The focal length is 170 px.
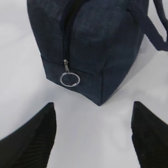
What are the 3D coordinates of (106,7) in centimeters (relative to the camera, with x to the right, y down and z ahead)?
(2.5, -8.3, 18.4)

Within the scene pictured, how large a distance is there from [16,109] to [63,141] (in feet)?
0.44

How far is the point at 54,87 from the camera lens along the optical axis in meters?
0.38

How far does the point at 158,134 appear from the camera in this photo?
78 mm

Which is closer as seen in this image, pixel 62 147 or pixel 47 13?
pixel 47 13

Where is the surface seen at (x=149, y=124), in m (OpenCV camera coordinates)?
(0.034, 0.021, 0.088)

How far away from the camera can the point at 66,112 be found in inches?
13.25

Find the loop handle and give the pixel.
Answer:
[160,29]

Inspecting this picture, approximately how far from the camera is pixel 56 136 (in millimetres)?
316

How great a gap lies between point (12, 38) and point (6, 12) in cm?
18.8

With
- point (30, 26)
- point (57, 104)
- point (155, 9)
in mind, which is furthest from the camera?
point (30, 26)

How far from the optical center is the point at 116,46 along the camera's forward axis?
0.21 m

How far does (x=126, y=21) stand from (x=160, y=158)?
0.16 meters

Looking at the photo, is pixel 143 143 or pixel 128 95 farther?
pixel 128 95

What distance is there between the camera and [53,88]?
38.0 cm

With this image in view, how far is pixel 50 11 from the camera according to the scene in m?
0.20

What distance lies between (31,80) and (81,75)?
192 millimetres

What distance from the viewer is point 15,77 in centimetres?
43.5
